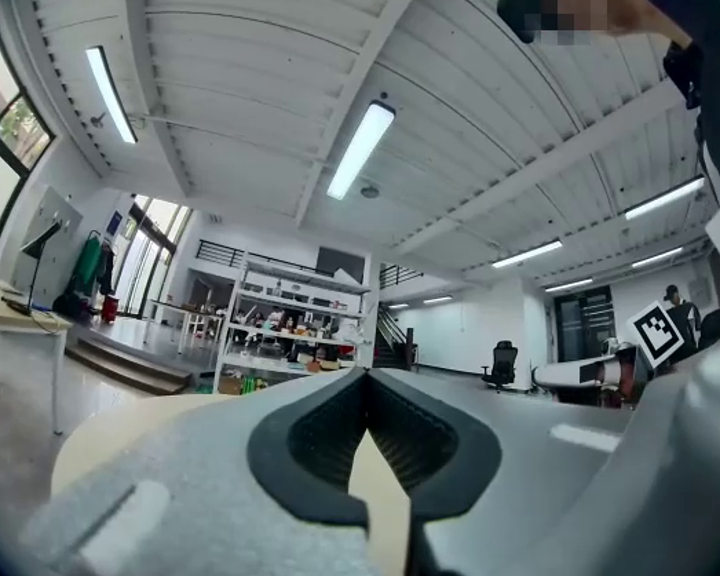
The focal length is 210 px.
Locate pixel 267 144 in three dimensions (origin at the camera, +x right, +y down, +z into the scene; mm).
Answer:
(-971, -1482, 1759)

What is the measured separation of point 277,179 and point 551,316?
7.061m

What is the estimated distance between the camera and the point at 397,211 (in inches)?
108.14

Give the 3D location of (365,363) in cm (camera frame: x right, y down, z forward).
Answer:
(7.9, 110.2, 297.4)

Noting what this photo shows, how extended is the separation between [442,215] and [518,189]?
1.062m

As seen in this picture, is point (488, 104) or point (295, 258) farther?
point (295, 258)

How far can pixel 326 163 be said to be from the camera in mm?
1817

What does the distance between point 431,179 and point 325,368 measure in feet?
8.564

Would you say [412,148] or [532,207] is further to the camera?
[532,207]

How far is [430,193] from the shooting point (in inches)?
90.53

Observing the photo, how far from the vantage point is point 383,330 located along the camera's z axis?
19.282 feet

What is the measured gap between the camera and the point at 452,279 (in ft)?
14.247

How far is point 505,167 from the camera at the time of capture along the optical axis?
1665 millimetres

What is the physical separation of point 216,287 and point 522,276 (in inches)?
305.74

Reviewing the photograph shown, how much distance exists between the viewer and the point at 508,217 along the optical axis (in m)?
2.426

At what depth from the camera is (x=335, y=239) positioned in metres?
3.379

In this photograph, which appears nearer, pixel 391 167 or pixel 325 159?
pixel 325 159

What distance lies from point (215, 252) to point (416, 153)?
5.028 metres

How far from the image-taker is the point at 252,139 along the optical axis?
5.583ft

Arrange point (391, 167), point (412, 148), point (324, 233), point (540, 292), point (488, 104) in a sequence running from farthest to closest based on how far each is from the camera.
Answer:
point (540, 292)
point (324, 233)
point (391, 167)
point (412, 148)
point (488, 104)

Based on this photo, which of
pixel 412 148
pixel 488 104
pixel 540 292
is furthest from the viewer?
pixel 540 292

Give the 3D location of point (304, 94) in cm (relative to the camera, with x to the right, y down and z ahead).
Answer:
(-45.4, -155.0, 123.8)

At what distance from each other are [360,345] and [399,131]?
99.64 inches
